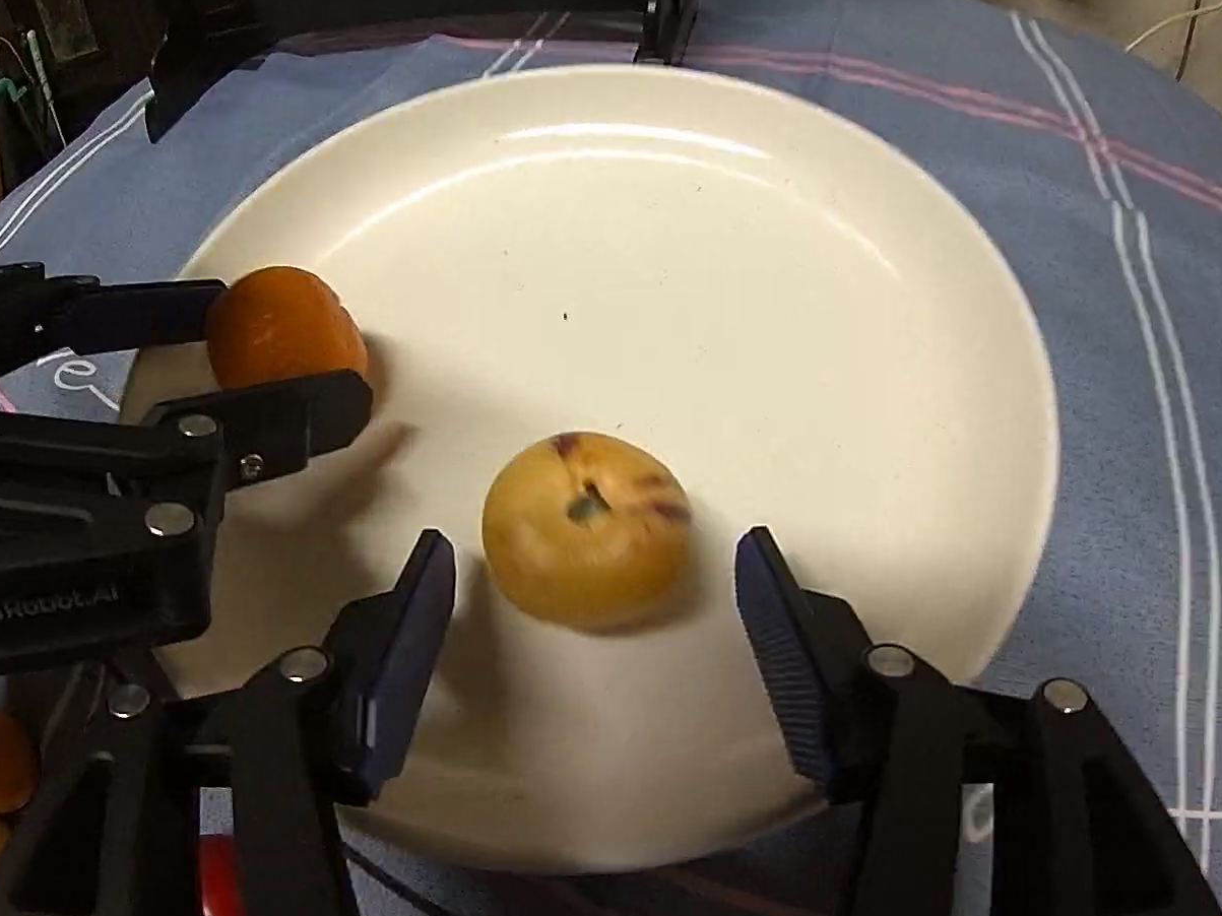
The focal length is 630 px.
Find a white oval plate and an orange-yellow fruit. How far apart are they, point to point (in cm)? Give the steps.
White oval plate: pixel (699, 268), depth: about 19.1 cm
Orange-yellow fruit: pixel (586, 525), depth: about 11.1 cm
Difference in the image plane: about 7.0 cm
Depth difference = 19.1 - 11.1 = 8.0 cm
Total distance = sqrt(difference in the image plane^2 + depth difference^2) = sqrt(7.0^2 + 8.0^2) = 10.6 cm
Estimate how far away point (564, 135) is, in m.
0.22
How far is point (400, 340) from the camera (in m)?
0.18
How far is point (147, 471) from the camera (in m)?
0.08
